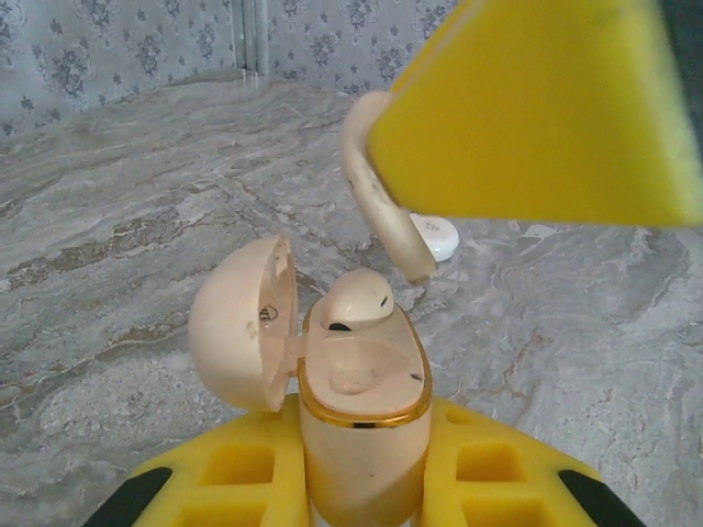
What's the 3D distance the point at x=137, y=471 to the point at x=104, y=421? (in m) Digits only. 0.174
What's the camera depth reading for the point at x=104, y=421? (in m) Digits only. 0.204
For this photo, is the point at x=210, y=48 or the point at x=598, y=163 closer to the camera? point at x=598, y=163
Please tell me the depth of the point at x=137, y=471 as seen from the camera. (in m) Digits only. 0.062
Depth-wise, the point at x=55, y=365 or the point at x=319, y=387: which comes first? point at x=319, y=387
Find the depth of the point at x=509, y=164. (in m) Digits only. 0.052
